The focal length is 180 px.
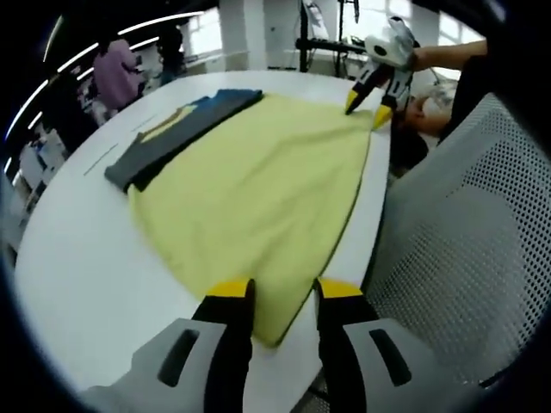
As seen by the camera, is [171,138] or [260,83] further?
[260,83]

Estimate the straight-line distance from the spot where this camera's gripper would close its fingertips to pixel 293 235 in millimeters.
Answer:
32

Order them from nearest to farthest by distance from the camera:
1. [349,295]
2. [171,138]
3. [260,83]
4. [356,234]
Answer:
[349,295], [356,234], [171,138], [260,83]

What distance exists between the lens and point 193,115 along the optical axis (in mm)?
308

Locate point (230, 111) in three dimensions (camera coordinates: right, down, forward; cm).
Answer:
(-9.8, -16.9, 29.7)

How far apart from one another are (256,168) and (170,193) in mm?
99

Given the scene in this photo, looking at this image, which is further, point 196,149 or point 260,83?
point 260,83

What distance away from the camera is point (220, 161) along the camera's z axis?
0.204m

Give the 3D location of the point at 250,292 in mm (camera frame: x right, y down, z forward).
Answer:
(-19, 51, 96)

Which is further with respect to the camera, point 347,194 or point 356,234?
point 347,194

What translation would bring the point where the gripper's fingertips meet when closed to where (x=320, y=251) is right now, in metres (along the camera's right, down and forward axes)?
(0.030, -0.015, 0.007)

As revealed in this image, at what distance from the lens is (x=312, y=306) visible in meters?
0.107

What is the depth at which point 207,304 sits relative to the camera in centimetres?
7.9

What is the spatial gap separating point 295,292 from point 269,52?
5313 mm

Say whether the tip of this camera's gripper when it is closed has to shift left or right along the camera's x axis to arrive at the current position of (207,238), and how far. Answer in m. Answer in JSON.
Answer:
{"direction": "left", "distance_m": 0.059}

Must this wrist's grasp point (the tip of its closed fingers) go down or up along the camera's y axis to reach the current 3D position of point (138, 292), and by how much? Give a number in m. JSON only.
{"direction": "down", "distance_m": 0.026}

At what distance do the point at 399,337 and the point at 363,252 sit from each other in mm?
92

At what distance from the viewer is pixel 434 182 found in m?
0.115

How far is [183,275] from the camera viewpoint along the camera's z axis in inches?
4.49

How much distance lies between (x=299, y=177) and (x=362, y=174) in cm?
7.3

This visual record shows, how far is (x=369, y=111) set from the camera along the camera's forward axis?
30.7cm

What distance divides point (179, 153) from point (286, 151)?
0.506 ft

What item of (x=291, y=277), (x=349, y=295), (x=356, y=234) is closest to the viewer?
(x=349, y=295)

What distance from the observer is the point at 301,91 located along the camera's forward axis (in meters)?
0.385

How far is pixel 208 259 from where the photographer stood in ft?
0.407

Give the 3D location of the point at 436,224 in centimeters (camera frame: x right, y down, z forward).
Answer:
(10.7, 1.5, 9.4)

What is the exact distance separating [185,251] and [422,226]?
0.185m
